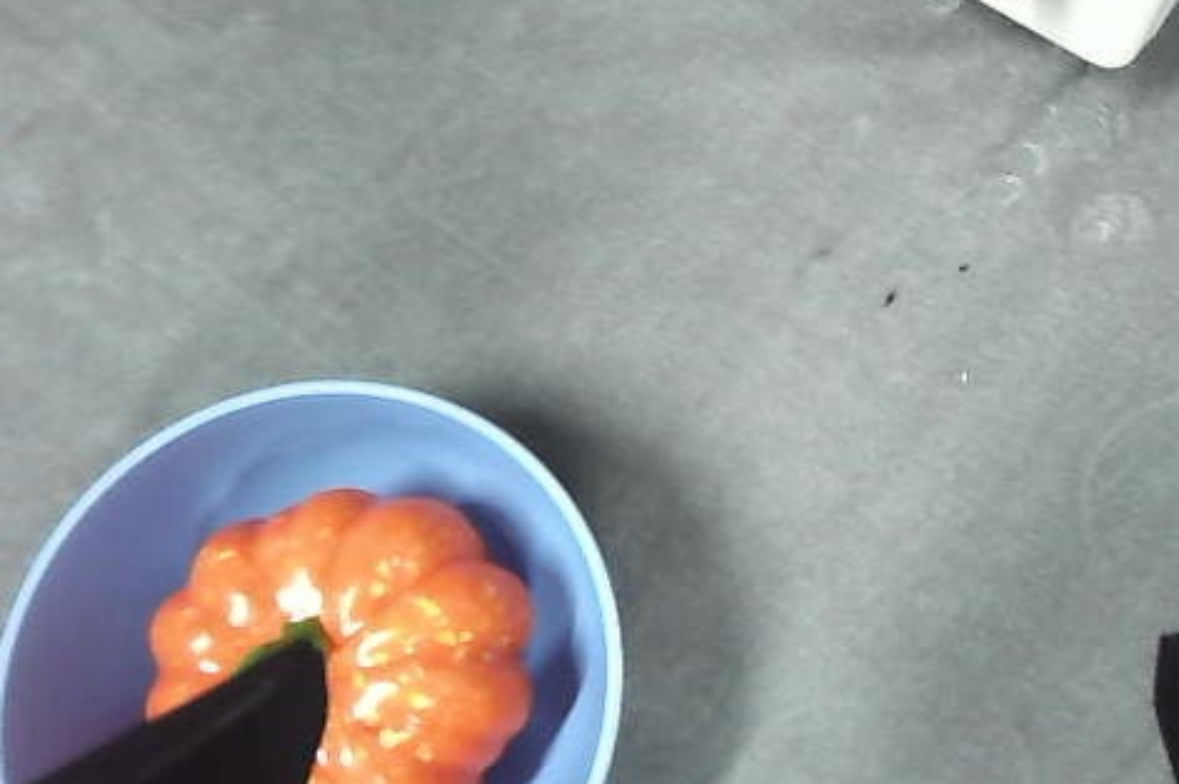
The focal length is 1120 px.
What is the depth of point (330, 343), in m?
0.316
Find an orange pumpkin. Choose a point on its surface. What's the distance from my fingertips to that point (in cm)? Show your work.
Where the fingertips would meet: pixel (748, 673), depth ~ 12.3 cm
Orange pumpkin: pixel (423, 620), depth ~ 24.0 cm
Ahead = object depth - fingertip depth = 24.0 - 12.3 = 11.7 cm
Right of the fingertips ~ -6.8 cm
Down from the fingertips ~ 1.7 cm
Total distance = sqrt(ahead**2 + right**2 + down**2) = sqrt(11.7**2 + (-6.8)**2 + 1.7**2) = 13.6 cm
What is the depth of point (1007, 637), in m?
0.289
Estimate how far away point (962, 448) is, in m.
0.302
